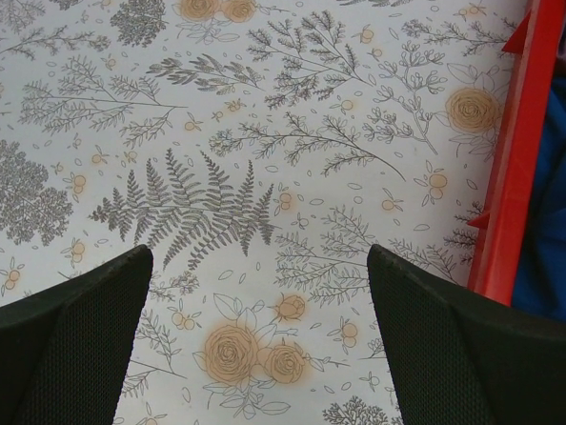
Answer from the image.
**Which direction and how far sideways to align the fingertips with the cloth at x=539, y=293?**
right 16.7 centimeters

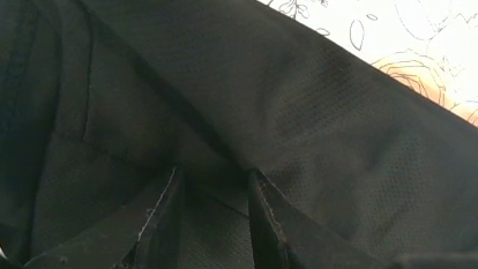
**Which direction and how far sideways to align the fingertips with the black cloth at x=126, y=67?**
left 2.5 centimeters

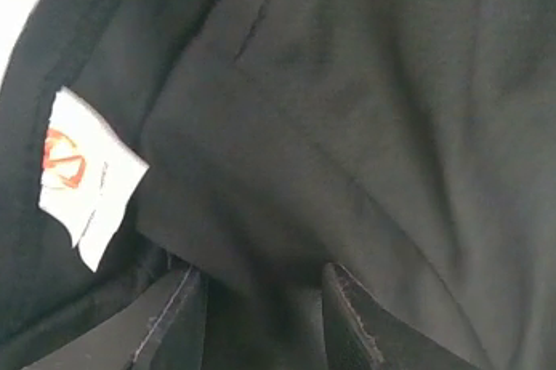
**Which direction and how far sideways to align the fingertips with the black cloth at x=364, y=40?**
right 2.2 centimeters

